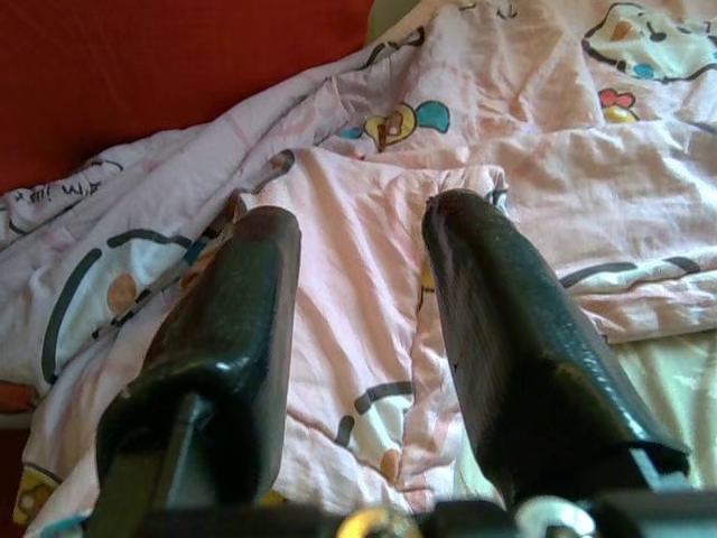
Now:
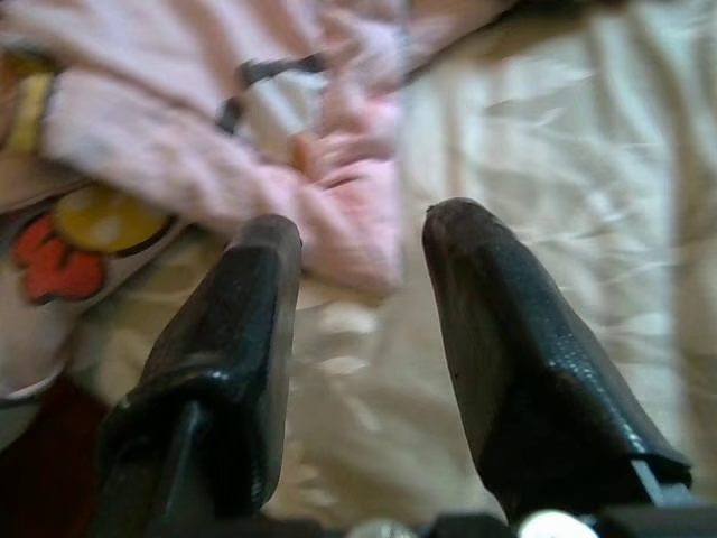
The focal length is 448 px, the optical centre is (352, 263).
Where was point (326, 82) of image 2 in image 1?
[413, 404]
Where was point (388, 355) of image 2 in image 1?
out of view
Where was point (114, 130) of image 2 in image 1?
hidden
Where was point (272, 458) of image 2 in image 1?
on the gripper
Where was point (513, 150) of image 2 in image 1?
hidden
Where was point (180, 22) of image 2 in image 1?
[322, 358]
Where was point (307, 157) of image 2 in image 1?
[393, 465]
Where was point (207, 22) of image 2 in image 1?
[339, 357]
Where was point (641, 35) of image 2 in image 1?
[652, 377]
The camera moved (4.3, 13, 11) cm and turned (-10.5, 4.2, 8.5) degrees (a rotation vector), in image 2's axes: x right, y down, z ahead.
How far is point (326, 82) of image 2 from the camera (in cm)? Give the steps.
Same point in image 1: (413, 404)
Lens distortion: small
Corrected for the turn = (413, 404) rotated by (10.5, -4.2, -8.5) degrees = (391, 310)
Disparity in y = 310 - 82 = 228 px
Pixels from centre = 310 - 263 = 47 px
Depth = (focal length * move down - pixels from centre * move ahead) / disparity = (448 * 13 - 47 * 11) / 228 = (5824 - 517) / 228 = 5307 / 228 = 23.3 cm
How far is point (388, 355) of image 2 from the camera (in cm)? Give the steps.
Same point in image 1: out of view, so can't triangulate
Estimated depth: about 21.0 cm
